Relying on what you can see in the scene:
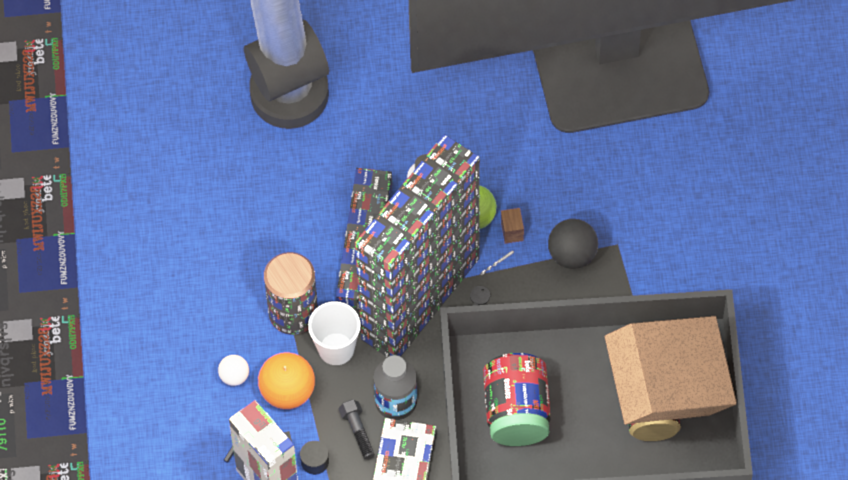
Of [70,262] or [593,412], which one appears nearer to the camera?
[593,412]

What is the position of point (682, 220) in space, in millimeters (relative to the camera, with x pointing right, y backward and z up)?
(345, -4926, 26)

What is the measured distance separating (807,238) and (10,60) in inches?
66.95

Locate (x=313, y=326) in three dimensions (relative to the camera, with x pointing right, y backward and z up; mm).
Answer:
(-144, -4799, -112)

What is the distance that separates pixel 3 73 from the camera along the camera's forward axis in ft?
19.95

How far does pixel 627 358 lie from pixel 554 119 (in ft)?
1.46

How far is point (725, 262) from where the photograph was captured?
16.071 feet

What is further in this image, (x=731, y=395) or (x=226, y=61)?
(x=226, y=61)

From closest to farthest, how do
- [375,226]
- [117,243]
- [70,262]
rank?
[375,226], [117,243], [70,262]

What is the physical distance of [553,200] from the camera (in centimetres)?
494.2

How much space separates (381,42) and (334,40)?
64mm

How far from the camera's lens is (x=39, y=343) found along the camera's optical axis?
5.87 m

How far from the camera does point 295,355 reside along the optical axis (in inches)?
188.44

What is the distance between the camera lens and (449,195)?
4620mm

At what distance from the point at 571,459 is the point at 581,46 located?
605 millimetres

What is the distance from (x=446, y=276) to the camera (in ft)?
15.80

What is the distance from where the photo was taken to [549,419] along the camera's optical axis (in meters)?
4.75
